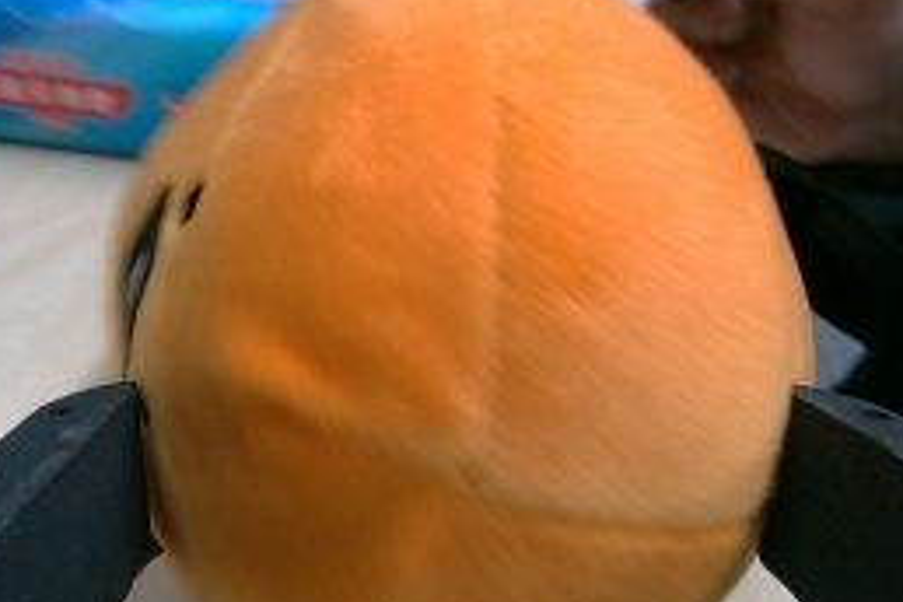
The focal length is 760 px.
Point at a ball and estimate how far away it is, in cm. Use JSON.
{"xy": [467, 355], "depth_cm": 8.6}
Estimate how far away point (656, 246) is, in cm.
7.5
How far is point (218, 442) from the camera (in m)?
0.081
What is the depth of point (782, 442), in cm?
9.0
